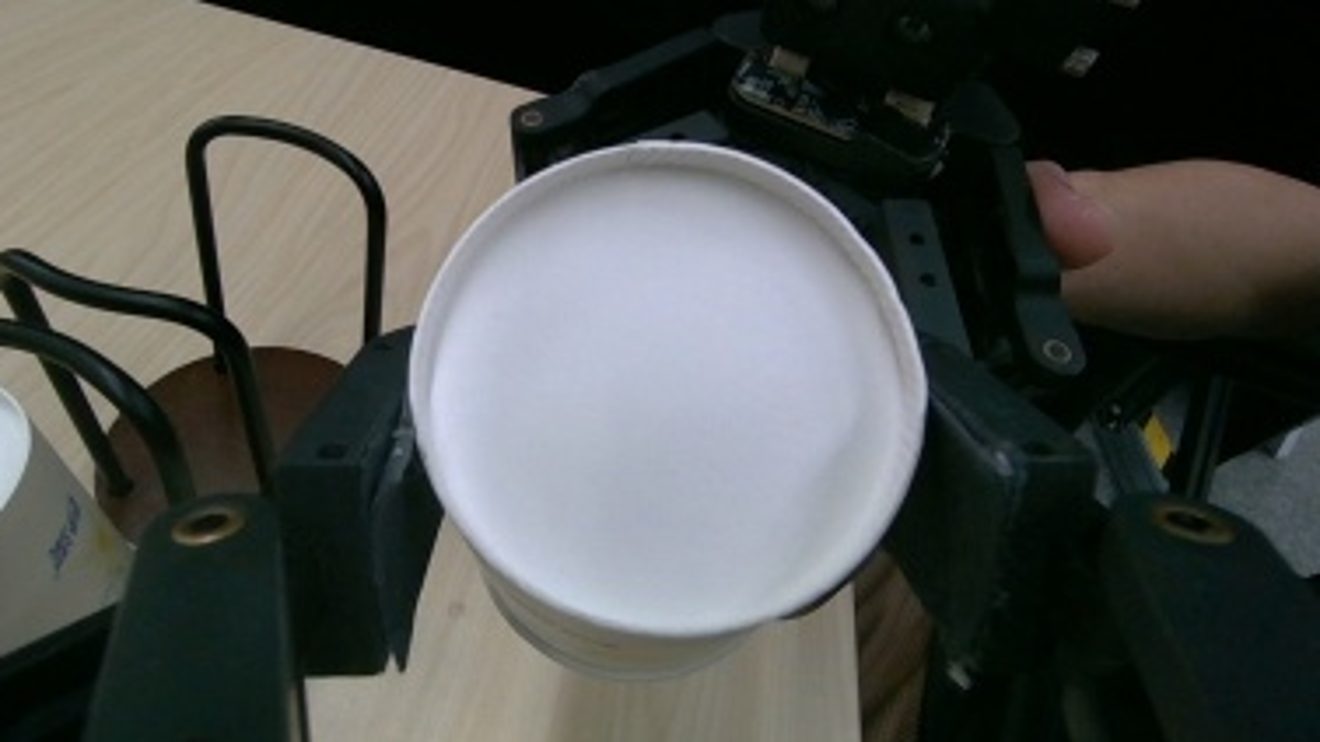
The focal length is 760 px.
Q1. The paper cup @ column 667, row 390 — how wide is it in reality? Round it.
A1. 5 centimeters

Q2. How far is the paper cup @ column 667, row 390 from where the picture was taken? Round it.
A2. 8 centimeters

